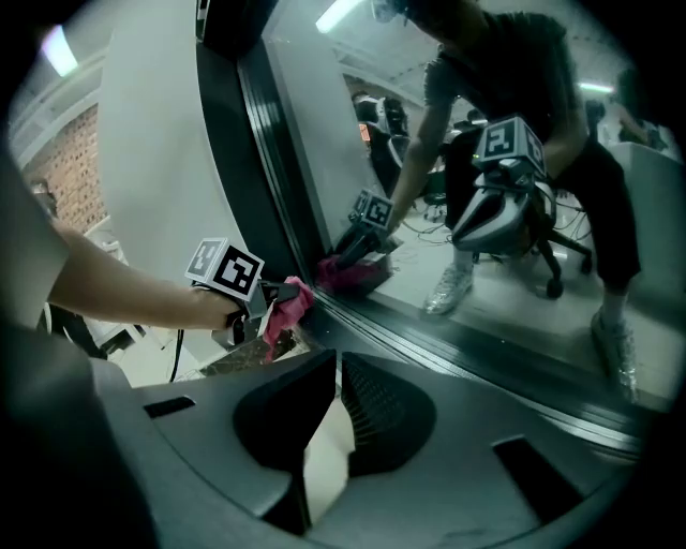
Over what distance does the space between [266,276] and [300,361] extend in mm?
338

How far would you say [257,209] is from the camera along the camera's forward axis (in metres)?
0.329

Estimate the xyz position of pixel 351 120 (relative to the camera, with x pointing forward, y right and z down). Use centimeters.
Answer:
(41.1, 4.2, -48.8)

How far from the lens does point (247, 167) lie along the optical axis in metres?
0.289

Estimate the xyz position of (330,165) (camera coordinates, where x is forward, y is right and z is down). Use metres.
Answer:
(0.409, -0.021, -0.298)

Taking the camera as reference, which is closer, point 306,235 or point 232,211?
point 232,211

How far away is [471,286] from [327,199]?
0.589m

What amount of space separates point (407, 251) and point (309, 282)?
0.677 metres

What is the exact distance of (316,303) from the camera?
0.389m

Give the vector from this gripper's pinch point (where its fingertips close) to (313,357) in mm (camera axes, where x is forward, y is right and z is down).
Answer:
(-17, -8, -2)

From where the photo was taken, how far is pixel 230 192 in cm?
29.0

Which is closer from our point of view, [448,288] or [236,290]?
[236,290]

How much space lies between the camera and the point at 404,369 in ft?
0.236

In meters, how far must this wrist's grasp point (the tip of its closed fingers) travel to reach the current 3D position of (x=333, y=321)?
0.223

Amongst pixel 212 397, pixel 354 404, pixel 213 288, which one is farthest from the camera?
pixel 213 288

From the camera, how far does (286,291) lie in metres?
0.300

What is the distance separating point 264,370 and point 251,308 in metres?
0.169

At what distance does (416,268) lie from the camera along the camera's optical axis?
2.336 feet

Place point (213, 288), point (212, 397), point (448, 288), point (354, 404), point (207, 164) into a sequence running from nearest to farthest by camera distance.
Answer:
point (212, 397), point (354, 404), point (213, 288), point (207, 164), point (448, 288)

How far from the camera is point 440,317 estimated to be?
441mm

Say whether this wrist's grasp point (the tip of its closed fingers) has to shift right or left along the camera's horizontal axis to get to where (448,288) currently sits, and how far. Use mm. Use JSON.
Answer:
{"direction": "right", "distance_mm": 361}

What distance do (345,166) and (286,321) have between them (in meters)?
0.457

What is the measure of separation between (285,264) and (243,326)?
0.204m

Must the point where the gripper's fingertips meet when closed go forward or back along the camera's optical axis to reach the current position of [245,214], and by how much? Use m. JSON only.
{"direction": "forward", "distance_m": 0.214}

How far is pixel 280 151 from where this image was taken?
316 mm

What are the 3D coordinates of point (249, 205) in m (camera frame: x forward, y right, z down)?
(0.317, -0.196, -0.146)

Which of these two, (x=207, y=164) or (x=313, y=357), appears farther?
(x=207, y=164)
